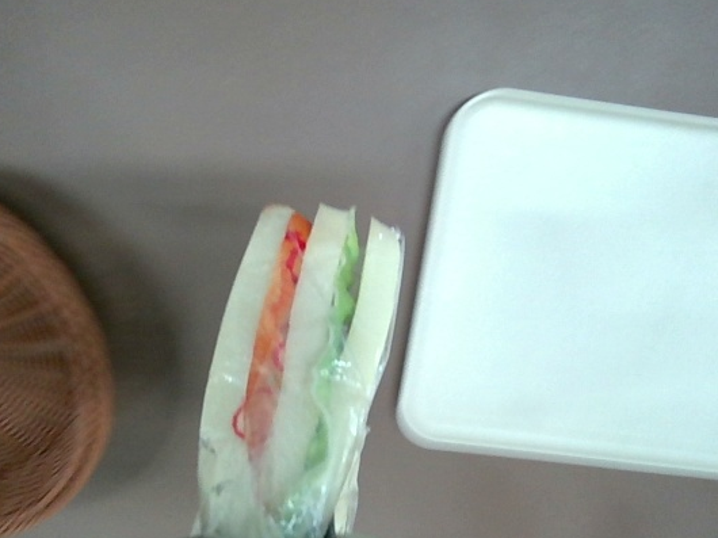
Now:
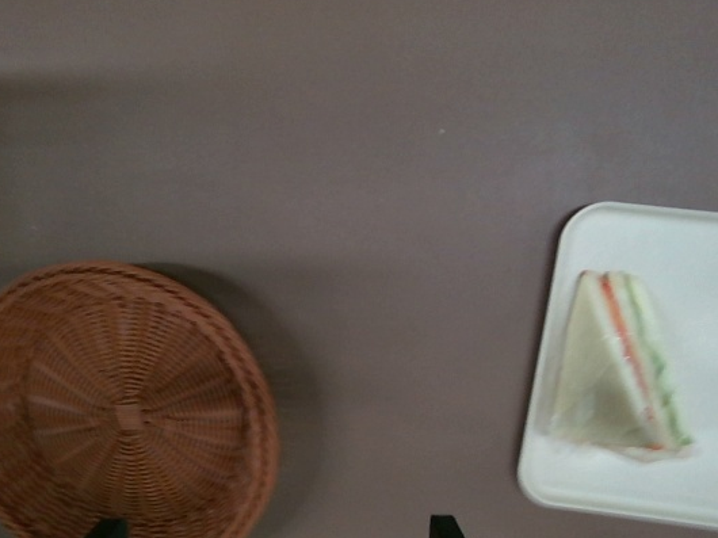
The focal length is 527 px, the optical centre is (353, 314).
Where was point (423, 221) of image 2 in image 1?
[282, 109]
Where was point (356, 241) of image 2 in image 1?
[200, 134]
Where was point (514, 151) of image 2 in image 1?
[392, 17]
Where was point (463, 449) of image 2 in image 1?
hidden
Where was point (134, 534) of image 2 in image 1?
out of view
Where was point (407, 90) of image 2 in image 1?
out of view
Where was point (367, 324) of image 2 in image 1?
[221, 239]
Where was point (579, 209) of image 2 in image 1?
[471, 97]
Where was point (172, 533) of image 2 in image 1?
[6, 482]
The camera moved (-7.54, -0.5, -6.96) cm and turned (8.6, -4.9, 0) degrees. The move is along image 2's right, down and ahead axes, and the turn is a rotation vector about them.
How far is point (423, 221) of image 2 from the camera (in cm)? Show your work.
Match in image 1: (282, 109)
Lens distortion: small
Without the rotation = (282, 109) rotated by (-8.6, 4.9, 0) degrees = (330, 197)
Shift in x = 330 - 423 = -93 px
Pixels from centre = 330 - 353 = -23 px
Depth = (focal length * move right - pixels from centre * move ahead) / shift = (527 * (-7.54) - (-23) * (-6.96)) / (-93) = (-3973.58 - 160.08) / (-93) = -4133.66 / (-93) = 44.4 cm
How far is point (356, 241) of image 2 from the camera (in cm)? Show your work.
Match in image 1: (200, 134)
Lens distortion: small
Without the rotation = (200, 134) rotated by (-8.6, 4.9, 0) degrees = (253, 221)
Shift in x = 253 - 356 = -103 px
Pixels from centre = 253 - 353 = -100 px
Depth = (focal length * move right - pixels from centre * move ahead) / shift = (527 * (-7.54) - (-100) * (-6.96)) / (-103) = (-3973.58 - 696) / (-103) = -4669.58 / (-103) = 45.3 cm
